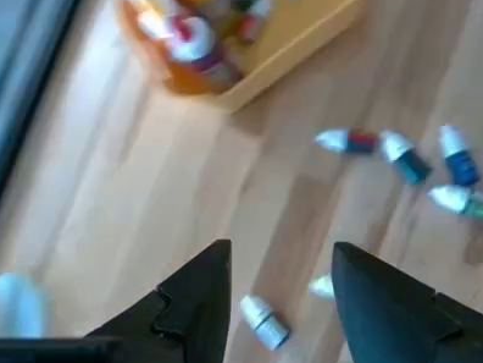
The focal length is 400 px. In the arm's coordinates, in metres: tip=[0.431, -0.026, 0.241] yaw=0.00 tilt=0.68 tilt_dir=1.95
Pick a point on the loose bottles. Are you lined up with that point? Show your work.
Loose bottles: at (265, 323)
Spot straight below the gripper: (347, 289)
Offset right in the picture ≈ -0.067 m
Offset up in the picture ≈ -0.026 m
Picture right, in the arm's axes = (cos(yaw), sin(yaw)) = (cos(0.00), sin(0.00)) = (1.000, 0.000)
Picture up, in the arm's axes = (-sin(yaw), cos(yaw)) = (0.000, 1.000)
Move = offset right · picture right + offset up · picture up = -0.067 · (1.000, 0.000) + (-0.026) · (0.000, 1.000) = (-0.067, -0.026) m
New position = tip + move = (0.431, -0.026) + (-0.067, -0.026) = (0.364, -0.052) m
Length of the move = √((-0.067)² + (-0.026)²) = 0.072 m
Lined up (within 0.02 m)? 0.072 ≥ 0.02, so no
